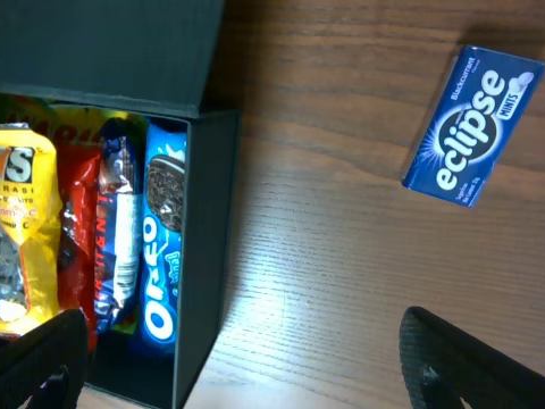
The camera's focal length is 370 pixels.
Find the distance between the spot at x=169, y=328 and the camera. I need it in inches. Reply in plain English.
The camera sees the spot at x=169, y=328 at a depth of 9.4 in.
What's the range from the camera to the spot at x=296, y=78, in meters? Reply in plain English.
From the viewpoint of this photo, the spot at x=296, y=78 is 0.225 m away.
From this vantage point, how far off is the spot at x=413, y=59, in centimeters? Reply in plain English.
The spot at x=413, y=59 has a depth from the camera of 21.2 cm.
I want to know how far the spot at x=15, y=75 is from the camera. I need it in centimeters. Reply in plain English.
From the lens, the spot at x=15, y=75 is about 17.0 cm away.
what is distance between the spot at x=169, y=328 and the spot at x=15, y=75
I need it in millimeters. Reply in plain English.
The estimated distance from the spot at x=15, y=75 to the spot at x=169, y=328 is 173 mm.
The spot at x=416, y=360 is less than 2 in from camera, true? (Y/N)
N
